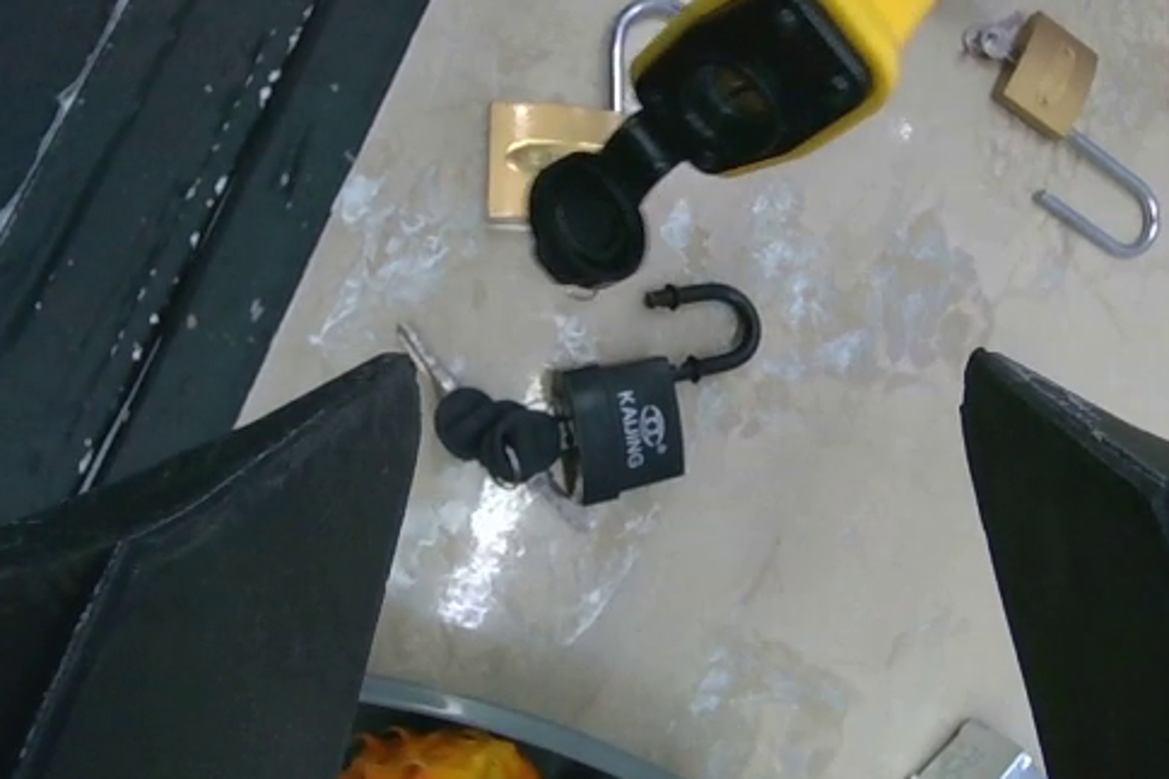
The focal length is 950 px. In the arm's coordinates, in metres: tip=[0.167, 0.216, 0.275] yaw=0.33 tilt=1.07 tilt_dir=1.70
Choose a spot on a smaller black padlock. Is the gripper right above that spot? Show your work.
Smaller black padlock: at (618, 408)
Where the gripper would land: (476, 393)
Gap right in the picture ≈ 0.056 m
Gap up in the picture ≈ -0.006 m
Picture right, in the arm's axes = (cos(yaw), sin(yaw)) = (cos(0.33), sin(0.33)) = (0.946, 0.324)
Picture up, in the arm's axes = (-sin(yaw), cos(yaw)) = (-0.324, 0.946)
Move = gap right · picture right + gap up · picture up = 0.056 · (0.946, 0.324) + (-0.006) · (-0.324, 0.946) = (0.055, 0.012) m
Goal = tip + move = (0.167, 0.216) + (0.055, 0.012) = (0.222, 0.228) m
Distance to move = √(0.055² + 0.012²) = 0.056 m
Lined up (within 0.02 m)? 0.056 ≥ 0.02, so no
